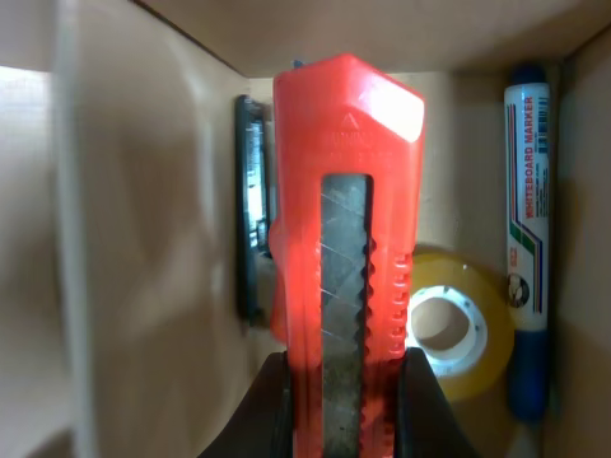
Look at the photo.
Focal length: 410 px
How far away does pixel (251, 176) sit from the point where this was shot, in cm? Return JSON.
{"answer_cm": 18.1}
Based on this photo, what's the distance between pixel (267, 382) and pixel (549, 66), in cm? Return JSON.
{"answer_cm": 15.2}
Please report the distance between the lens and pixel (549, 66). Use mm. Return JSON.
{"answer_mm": 150}
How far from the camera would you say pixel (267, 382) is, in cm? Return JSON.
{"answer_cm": 7.9}
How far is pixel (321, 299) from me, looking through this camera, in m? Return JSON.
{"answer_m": 0.075}
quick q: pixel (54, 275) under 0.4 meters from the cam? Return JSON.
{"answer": true}
